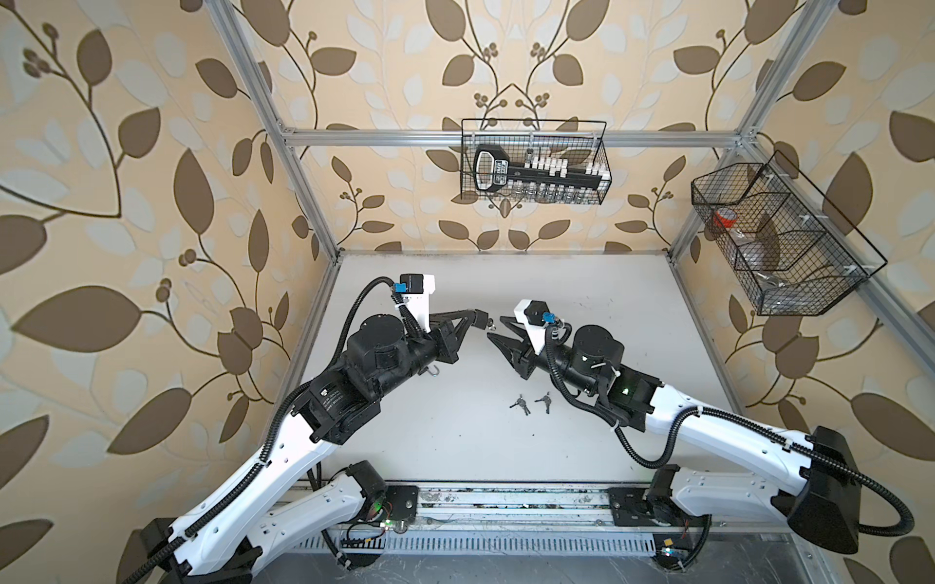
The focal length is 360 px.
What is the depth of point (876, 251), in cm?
59.7
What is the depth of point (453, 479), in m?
0.793
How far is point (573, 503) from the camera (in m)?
0.761
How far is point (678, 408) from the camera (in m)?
0.503
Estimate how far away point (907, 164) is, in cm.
57.7
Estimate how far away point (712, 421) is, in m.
0.477
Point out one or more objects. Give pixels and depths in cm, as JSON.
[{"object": "black tool rack with sockets", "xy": [538, 178], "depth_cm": 86.6}, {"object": "aluminium base rail", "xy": [483, 507], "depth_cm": 76.1}, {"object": "back wire basket black", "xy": [503, 161], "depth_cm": 84.0}, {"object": "side wire basket black", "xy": [793, 253], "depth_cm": 74.3}, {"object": "red cap in basket", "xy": [727, 216], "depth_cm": 89.3}]
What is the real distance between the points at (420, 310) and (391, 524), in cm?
48.5
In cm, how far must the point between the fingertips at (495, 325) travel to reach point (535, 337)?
9.2
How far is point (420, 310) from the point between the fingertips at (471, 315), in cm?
11.2
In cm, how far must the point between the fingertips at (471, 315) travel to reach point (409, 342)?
14.5
